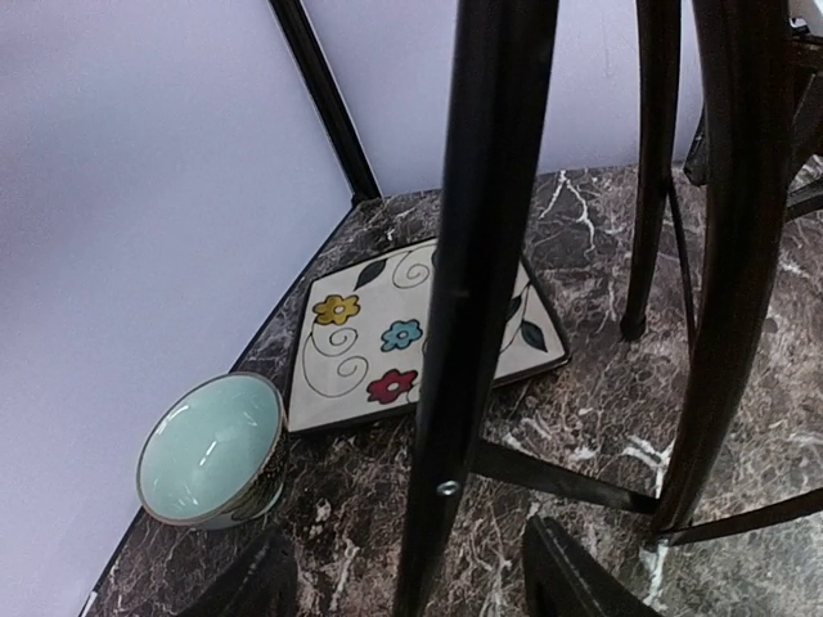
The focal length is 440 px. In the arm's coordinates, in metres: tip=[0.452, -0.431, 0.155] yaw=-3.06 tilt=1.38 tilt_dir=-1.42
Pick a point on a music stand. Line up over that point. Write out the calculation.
Music stand: pixel (482, 194)
Where the gripper would land: (421, 555)
Offset right in the image ≈ 0.035 m
Offset up in the image ≈ 0.010 m
Image right, in the arm's axes = (cos(yaw), sin(yaw)) = (cos(-3.06), sin(-3.06)) = (-0.997, -0.082)
Image up, in the arm's axes = (-sin(yaw), cos(yaw)) = (0.082, -0.997)
Move = offset right · image right + offset up · image up = 0.035 · (-0.997, -0.082) + 0.010 · (0.082, -0.997) = (-0.034, -0.013) m
Target = tip + move = (0.452, -0.431) + (-0.034, -0.013) = (0.418, -0.444) m
Length of the move = √((-0.034)² + (-0.013)²) = 0.036 m
Lined up before moving (within 0.02 m)? 0.036 ≥ 0.02, so no
